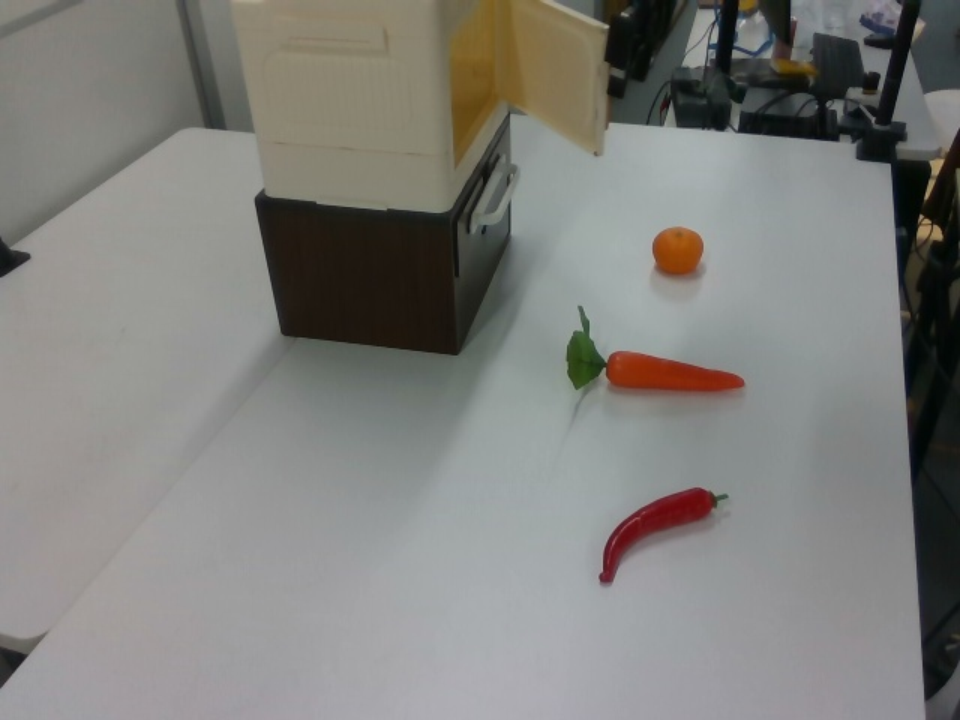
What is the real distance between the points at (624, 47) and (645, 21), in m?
0.042
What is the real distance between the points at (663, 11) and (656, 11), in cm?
2.4
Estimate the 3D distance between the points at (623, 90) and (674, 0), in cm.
12.3
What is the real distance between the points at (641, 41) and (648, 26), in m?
0.018
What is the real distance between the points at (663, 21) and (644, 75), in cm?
7.3
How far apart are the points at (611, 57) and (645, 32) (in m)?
0.047
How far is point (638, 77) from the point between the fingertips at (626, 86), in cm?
2.8
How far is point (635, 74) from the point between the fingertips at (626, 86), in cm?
2.9
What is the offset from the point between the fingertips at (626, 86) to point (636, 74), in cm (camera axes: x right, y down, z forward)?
1.5, -1.9, 1.5
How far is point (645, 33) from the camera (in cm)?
102.8
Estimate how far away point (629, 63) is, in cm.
102.9
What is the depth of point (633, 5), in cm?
100.8
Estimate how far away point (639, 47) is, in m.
1.034
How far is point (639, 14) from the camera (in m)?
1.005
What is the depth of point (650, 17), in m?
1.022
